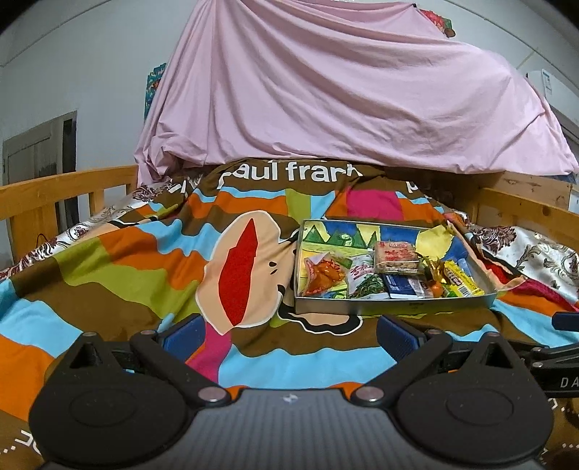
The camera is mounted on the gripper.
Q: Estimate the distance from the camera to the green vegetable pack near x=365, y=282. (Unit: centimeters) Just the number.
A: 40.4
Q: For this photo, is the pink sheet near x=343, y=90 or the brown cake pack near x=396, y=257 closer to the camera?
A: brown cake pack
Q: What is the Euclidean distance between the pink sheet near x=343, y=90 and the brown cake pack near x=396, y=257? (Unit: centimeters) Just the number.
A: 57.1
